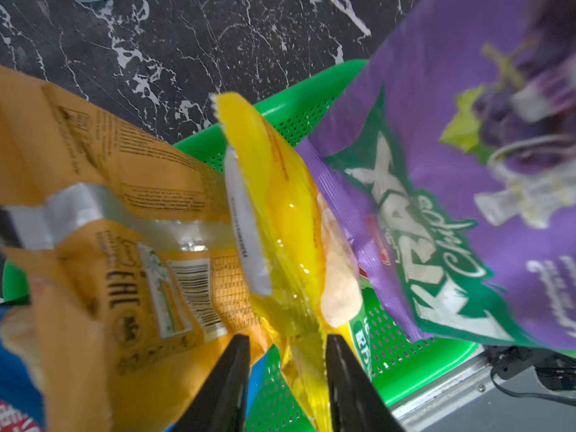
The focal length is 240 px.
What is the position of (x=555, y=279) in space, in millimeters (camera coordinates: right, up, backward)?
(92, -20, -82)

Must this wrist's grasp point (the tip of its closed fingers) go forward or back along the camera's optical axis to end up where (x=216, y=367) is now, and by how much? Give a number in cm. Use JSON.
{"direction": "back", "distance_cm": 2.3}

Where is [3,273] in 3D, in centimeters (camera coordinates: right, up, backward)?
(-22.3, -4.2, -19.1)

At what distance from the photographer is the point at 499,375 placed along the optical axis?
0.322 m

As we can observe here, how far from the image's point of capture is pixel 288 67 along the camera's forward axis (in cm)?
28.4

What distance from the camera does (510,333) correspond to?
0.108 m

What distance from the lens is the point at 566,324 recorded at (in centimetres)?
8.8

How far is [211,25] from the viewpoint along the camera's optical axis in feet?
0.901

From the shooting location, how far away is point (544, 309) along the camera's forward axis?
9.1 cm

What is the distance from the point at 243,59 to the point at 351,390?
1.020ft

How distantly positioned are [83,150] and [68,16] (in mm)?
289

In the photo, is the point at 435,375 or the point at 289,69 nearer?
the point at 435,375

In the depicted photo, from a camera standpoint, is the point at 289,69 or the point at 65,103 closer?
the point at 65,103

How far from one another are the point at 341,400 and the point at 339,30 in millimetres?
338

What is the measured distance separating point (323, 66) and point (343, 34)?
1.72 inches

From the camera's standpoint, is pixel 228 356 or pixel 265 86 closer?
pixel 228 356

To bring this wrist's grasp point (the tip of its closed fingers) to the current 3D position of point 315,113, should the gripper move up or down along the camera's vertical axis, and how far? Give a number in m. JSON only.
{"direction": "up", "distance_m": 0.129}

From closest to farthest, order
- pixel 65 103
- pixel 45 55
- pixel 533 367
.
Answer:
pixel 65 103 → pixel 45 55 → pixel 533 367

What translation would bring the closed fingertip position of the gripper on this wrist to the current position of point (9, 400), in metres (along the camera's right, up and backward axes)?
(-0.113, -0.021, -0.003)

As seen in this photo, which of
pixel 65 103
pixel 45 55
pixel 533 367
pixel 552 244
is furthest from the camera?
pixel 533 367

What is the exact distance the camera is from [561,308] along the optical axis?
86mm

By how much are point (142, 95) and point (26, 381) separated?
0.876 feet

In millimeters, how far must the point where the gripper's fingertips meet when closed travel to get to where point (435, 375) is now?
197

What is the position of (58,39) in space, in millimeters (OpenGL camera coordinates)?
(-255, 184, -265)

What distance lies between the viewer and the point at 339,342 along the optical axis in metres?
0.086

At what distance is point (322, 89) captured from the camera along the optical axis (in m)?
0.192

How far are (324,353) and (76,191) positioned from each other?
0.110m
